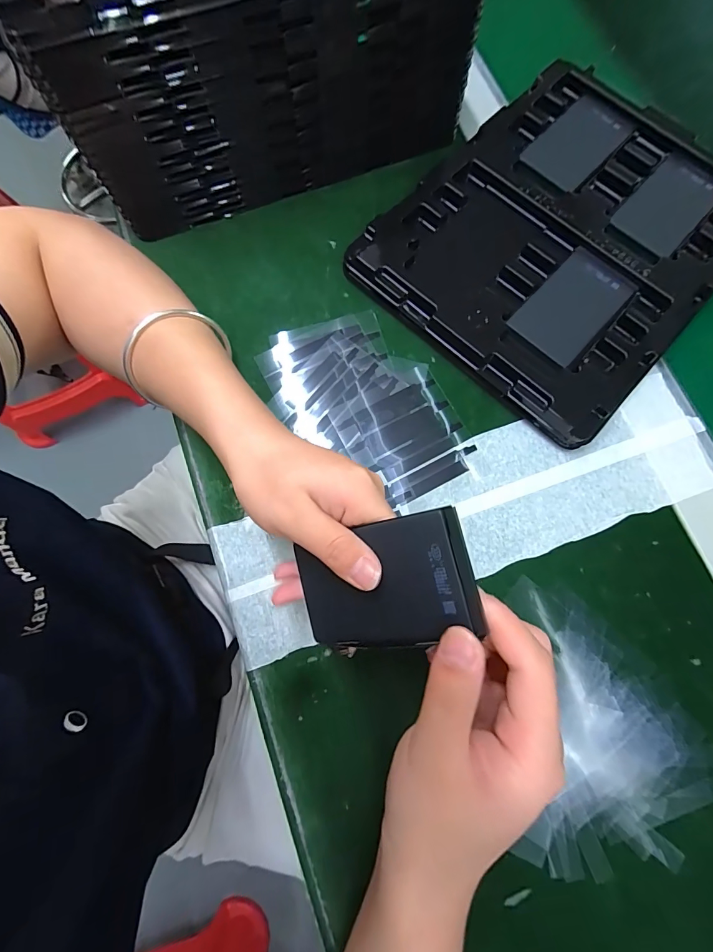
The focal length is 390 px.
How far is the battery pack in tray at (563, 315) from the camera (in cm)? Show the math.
Edge pixels: (608, 265), (536, 348)
Actual size ≈ 7.8 cm
Size in the image = sqrt((608 - 536)^2 + (348 - 265)^2) = 110 px
Distance from the camera = focal length * actual size / size in the image = 390 * 7.8 / 110 = 27.7 cm
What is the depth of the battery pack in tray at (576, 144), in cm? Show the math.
Edge pixels: (542, 177), (611, 108)
Actual size ≈ 8.0 cm
Size in the image = sqrt((611 - 542)^2 + (177 - 108)^2) = 98 px
Distance from the camera = focal length * actual size / size in the image = 390 * 8.0 / 98 = 31.8 cm
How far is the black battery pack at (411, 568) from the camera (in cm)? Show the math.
Edge pixels: (306, 608), (473, 571)
Actual size ≈ 8.0 cm
Size in the image = sqrt((473 - 306)^2 + (608 - 571)^2) = 171 px
Distance from the camera = focal length * actual size / size in the image = 390 * 8.0 / 171 = 18.2 cm
